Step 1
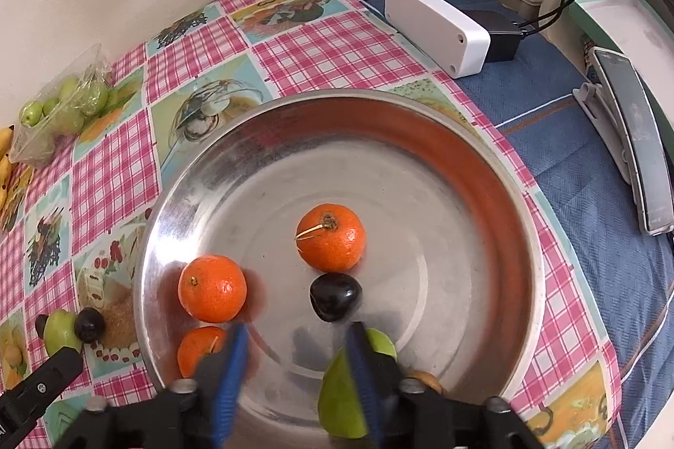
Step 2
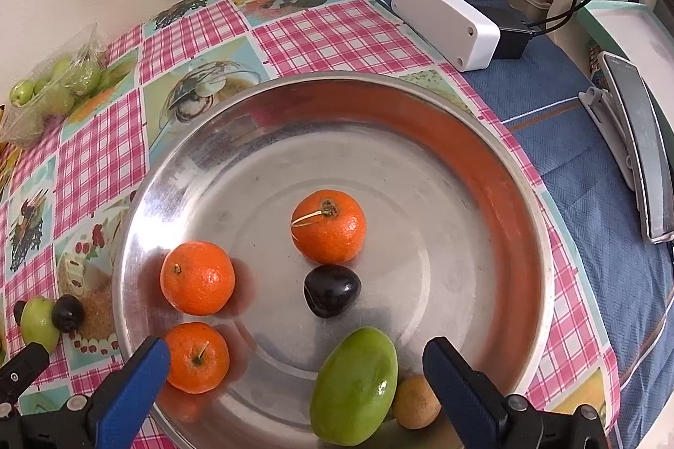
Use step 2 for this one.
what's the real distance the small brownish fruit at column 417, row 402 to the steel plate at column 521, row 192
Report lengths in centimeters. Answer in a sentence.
The small brownish fruit at column 417, row 402 and the steel plate at column 521, row 192 are 11.3 centimetres apart.
